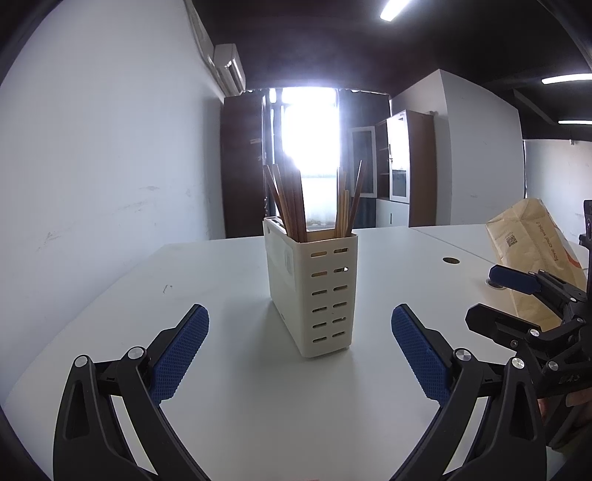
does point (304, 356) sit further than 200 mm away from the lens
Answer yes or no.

yes

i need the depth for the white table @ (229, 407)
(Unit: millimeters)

203 mm

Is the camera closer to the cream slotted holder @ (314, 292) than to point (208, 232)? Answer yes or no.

yes

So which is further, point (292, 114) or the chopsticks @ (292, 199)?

point (292, 114)

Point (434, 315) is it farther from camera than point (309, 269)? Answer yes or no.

yes

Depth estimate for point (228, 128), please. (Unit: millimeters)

2012 mm

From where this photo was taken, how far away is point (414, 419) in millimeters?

167 mm

